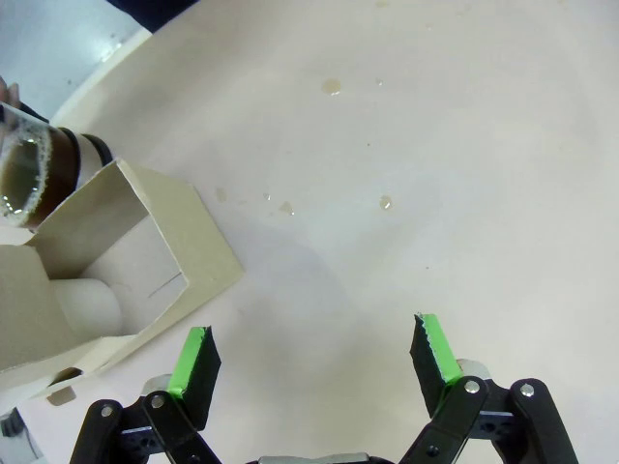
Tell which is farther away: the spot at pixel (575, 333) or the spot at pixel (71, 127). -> spot at pixel (71, 127)
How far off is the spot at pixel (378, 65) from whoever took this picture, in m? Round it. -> 0.25
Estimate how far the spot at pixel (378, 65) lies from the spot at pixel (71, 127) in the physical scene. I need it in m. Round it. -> 0.30
